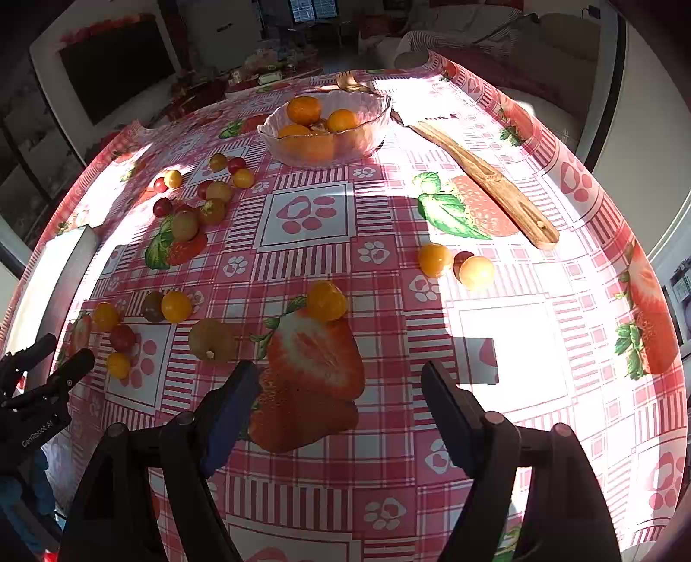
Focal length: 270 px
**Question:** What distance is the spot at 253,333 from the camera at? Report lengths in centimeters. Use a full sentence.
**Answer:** The distance between the lens and the spot at 253,333 is 14.9 cm.

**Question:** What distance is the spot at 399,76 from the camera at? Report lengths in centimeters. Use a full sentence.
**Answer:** The distance between the lens and the spot at 399,76 is 38.7 cm.

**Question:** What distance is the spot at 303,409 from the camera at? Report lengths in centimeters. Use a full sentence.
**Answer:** The distance between the lens and the spot at 303,409 is 12.3 cm.

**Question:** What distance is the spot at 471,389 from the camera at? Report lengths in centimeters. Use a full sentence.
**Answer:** The distance between the lens and the spot at 471,389 is 11.6 cm.

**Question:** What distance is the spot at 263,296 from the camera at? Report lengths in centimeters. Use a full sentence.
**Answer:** The distance between the lens and the spot at 263,296 is 16.2 cm.

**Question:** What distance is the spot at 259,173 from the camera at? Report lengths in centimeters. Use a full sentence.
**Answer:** The distance between the lens and the spot at 259,173 is 23.9 cm.

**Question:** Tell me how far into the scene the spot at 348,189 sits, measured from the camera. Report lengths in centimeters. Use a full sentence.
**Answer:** The estimated depth of the spot at 348,189 from the camera is 20.3 cm.

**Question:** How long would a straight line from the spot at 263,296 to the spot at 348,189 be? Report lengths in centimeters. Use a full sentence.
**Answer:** The distance from the spot at 263,296 to the spot at 348,189 is 11.0 cm.

